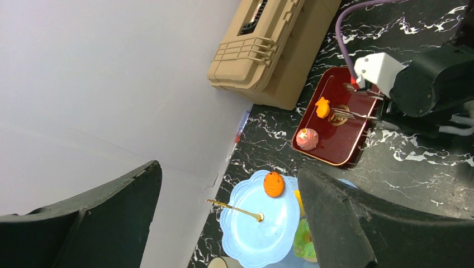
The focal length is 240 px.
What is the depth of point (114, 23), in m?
0.63
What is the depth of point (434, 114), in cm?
35.8
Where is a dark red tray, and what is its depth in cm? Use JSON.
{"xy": [340, 131], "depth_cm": 56.7}
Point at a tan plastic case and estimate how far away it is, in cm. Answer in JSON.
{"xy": [264, 58], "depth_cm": 57.9}
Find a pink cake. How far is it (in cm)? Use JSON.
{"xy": [307, 136], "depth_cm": 58.9}
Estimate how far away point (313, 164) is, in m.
0.59
